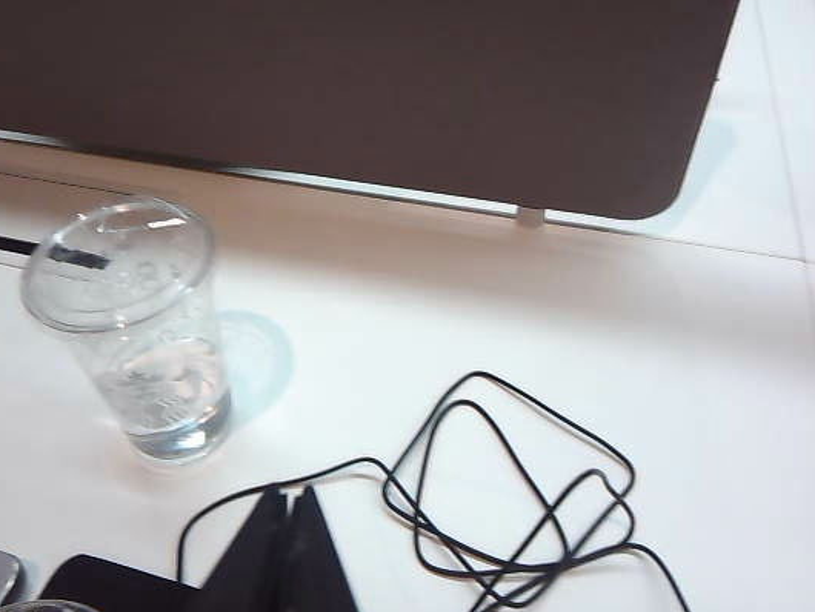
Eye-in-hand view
- Tell me whether the cup @ <116, 280> sits left of the fingers.
(a) No
(b) Yes
- (b)
- How far in front of the tool tip does the cup @ <116, 280> sit along the tool axis, ignoring sideways offset?
(a) 38.9 centimetres
(b) 69.3 centimetres
(c) 21.9 centimetres
- (c)
